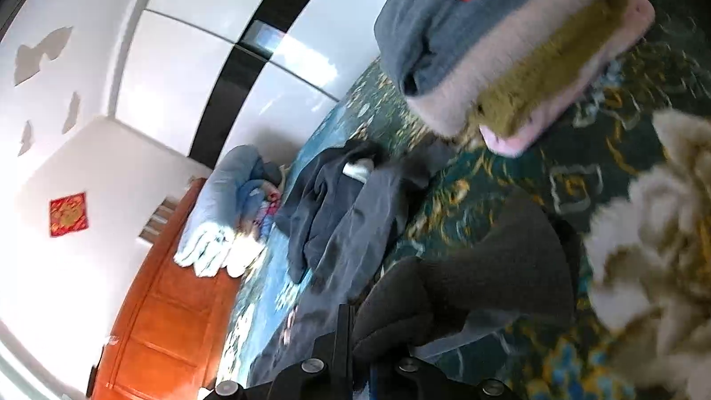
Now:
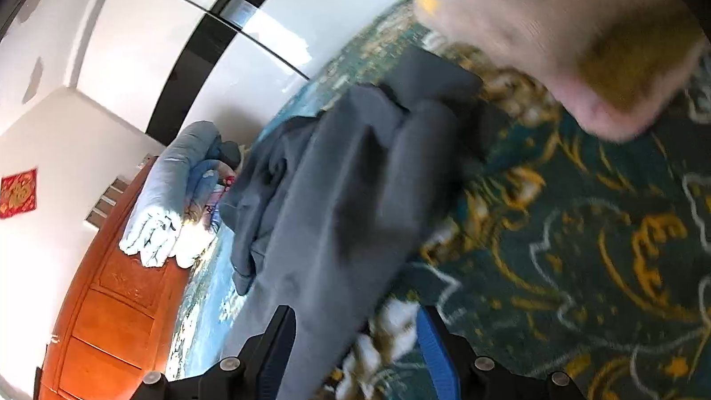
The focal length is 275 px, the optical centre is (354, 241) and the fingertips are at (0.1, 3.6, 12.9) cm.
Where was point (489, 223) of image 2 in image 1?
[440, 214]
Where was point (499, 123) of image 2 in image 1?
[448, 156]
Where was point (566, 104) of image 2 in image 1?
[484, 137]
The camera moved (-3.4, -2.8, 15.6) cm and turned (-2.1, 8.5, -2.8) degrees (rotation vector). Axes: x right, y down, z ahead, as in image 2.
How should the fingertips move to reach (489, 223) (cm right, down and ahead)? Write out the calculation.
Same point in image 1: (440, 214)
Lens distortion: too large to triangulate
Estimated depth ~ 16.7 cm
Right of the camera ~ 9.0 cm
Down from the camera ~ -1.2 cm
Offset = (right, down, depth) - fingertips = (9.0, -1.2, 16.7) - (0.1, 3.6, 12.9) = (8.9, -4.8, 3.8) cm
If I closed now, would that point be between the fingertips? no
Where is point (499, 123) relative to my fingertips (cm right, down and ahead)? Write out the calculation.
Same point in image 1: (448, 156)
Lens distortion: too large to triangulate
Estimated depth ~ 19.5 cm
Right of the camera ~ 12.3 cm
Down from the camera ~ -10.1 cm
Offset = (right, down, depth) - fingertips = (12.3, -10.1, 19.5) - (0.1, 3.6, 12.9) = (12.2, -13.7, 6.6) cm
If I closed now, would that point be between the fingertips? no
